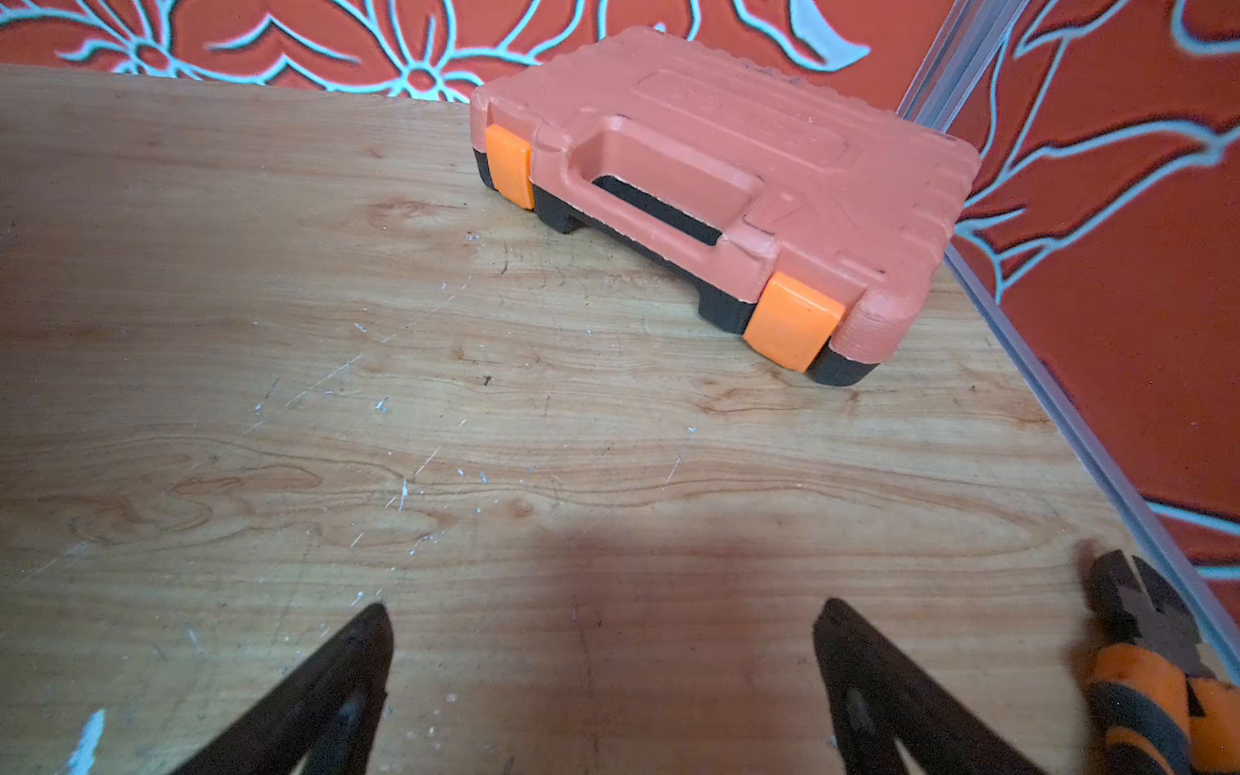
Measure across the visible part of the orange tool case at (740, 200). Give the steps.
True size ≈ 26.5 cm
Opposite edges: (474, 93), (930, 277)
Apparent size = sqrt((930 - 474)^2 + (277 - 93)^2) = 492 px
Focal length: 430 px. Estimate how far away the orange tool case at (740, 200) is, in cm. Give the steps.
Distance from the camera = focal length * true size / apparent size = 430 * 26.5 / 492 = 23.2 cm
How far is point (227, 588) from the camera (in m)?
0.151
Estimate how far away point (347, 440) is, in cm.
18.7
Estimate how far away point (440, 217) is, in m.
0.285
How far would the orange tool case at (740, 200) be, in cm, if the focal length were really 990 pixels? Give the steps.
Distance from the camera = focal length * true size / apparent size = 990 * 26.5 / 492 = 53.3 cm
